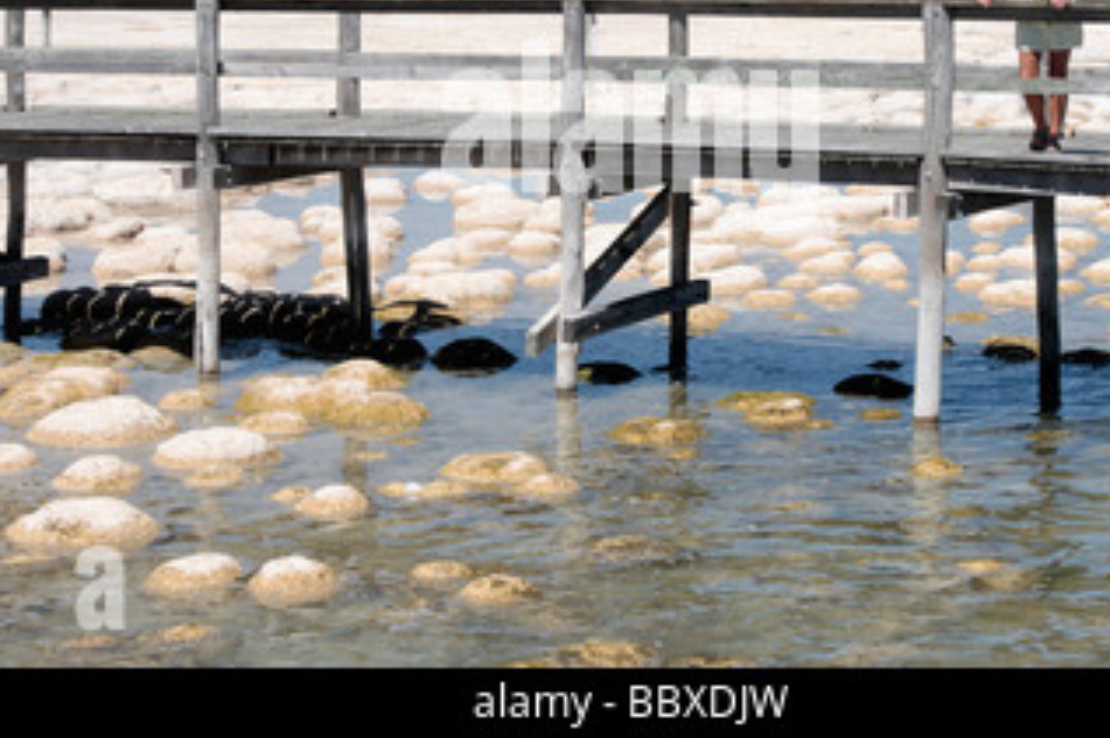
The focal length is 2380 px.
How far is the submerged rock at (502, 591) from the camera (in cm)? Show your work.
Edge pixels: (458, 591), (536, 588)
Actual size ≈ 36.1 cm
Size in pixels = √((536 - 458)² + (591 - 588)²) = 78 px
Depth = focal length × actual size / size in pixels = 2380 × 36.1 / 78 = 1101.5 cm
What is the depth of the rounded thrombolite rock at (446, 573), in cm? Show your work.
Edge pixels: (409, 575), (475, 575)
Actual size ≈ 31.1 cm
Size in pixels = 475 - 409 = 66 px
Depth = focal length × actual size / size in pixels = 2380 × 31.1 / 66 = 1121.5 cm
